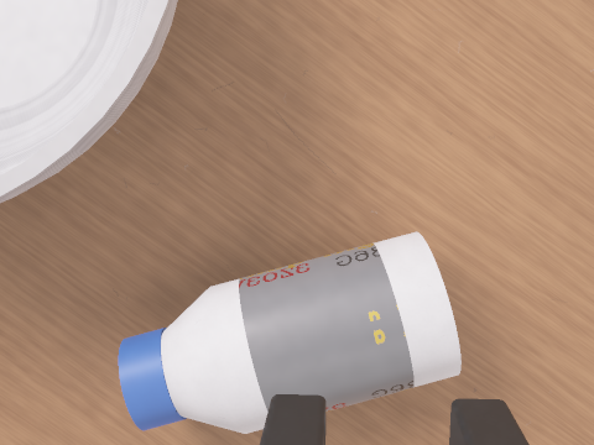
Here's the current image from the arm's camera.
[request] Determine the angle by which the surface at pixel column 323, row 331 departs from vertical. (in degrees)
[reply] ~78°
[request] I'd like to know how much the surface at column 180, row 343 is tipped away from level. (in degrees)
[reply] ~47°
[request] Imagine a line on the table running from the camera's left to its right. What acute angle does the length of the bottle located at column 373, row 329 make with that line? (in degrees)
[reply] ~15°
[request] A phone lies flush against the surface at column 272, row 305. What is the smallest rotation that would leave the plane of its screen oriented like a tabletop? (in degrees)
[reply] ~39°
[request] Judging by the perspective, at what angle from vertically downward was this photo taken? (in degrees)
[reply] ~1°
